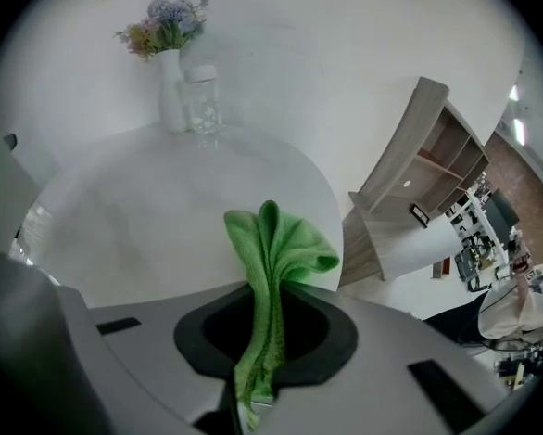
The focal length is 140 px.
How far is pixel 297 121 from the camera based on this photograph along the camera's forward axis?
400 millimetres

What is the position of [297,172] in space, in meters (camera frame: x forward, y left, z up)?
(0.217, -0.043, 0.072)

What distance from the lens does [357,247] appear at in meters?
0.735

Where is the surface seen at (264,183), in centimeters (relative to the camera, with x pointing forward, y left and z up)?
(19.6, 1.0, 4.9)

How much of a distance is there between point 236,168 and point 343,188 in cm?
62.2

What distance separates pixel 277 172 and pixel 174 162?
189 mm

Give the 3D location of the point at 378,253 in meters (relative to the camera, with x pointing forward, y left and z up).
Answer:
(0.502, -0.452, -0.156)

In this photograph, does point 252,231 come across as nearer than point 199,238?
Yes

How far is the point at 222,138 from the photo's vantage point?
270 mm

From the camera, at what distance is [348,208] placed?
0.798m

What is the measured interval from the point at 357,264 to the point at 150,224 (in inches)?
36.65

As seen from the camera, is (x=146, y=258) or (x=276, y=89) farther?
(x=276, y=89)

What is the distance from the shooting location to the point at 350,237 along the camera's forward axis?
795 millimetres

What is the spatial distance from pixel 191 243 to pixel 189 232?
1.5 cm

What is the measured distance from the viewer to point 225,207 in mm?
167

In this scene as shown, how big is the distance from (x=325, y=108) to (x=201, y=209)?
0.475m

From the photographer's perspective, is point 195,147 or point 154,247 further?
point 195,147

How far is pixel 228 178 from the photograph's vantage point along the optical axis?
0.648ft

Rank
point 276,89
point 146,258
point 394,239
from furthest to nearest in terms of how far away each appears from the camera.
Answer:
point 394,239, point 276,89, point 146,258

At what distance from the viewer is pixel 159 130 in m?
0.309

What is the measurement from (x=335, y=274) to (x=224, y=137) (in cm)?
32.0

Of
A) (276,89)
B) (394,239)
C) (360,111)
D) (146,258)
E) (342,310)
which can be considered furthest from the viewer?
(394,239)

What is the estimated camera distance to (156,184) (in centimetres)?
18.4
